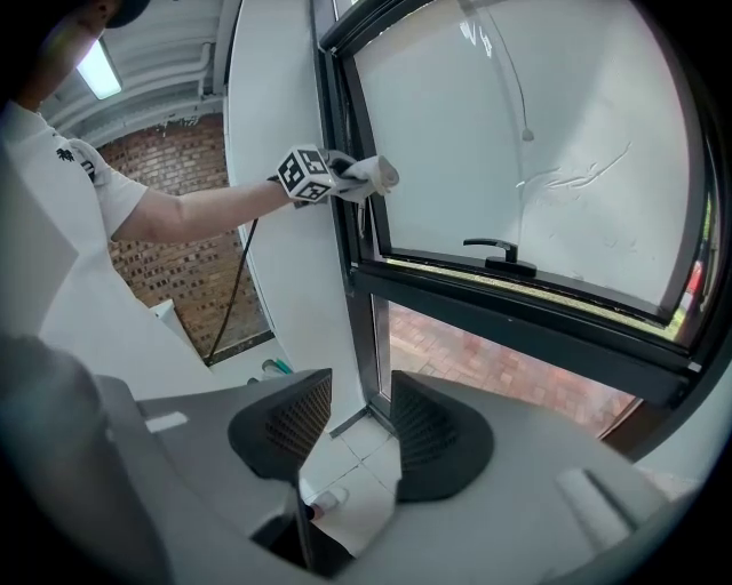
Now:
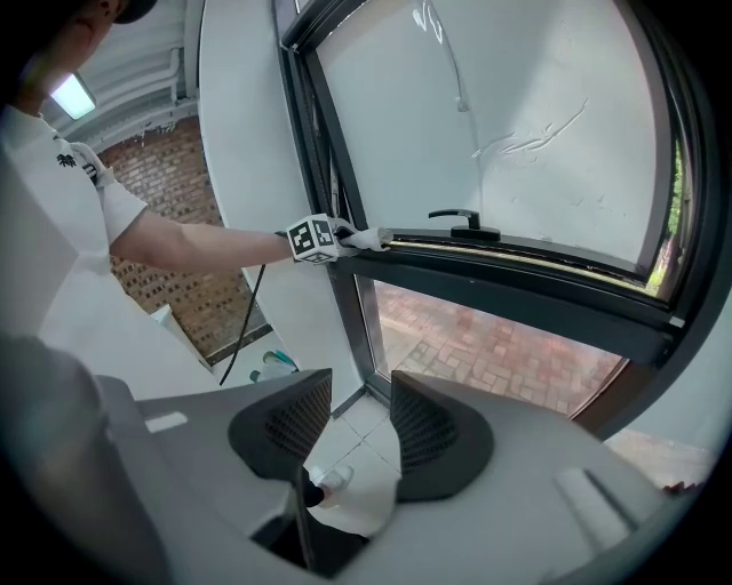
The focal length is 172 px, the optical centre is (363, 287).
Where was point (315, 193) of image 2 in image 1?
[341, 206]
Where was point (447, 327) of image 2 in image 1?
[454, 350]
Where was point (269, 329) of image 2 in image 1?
[271, 336]
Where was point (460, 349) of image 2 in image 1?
[466, 374]
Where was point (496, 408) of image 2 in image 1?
on the gripper
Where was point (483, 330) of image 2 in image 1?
[490, 356]
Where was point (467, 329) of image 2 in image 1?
[474, 354]
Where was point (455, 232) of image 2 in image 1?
[490, 263]
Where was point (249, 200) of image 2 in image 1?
hidden
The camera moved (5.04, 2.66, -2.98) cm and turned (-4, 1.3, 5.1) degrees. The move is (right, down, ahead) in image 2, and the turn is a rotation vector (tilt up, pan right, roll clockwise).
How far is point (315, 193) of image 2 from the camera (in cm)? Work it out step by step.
In image 1: (341, 206)
Lens distortion: too large to triangulate
Estimated depth ≈ 47.9 cm
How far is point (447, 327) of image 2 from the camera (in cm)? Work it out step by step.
In image 1: (454, 350)
Lens distortion: too large to triangulate
Estimated depth ≈ 139.9 cm
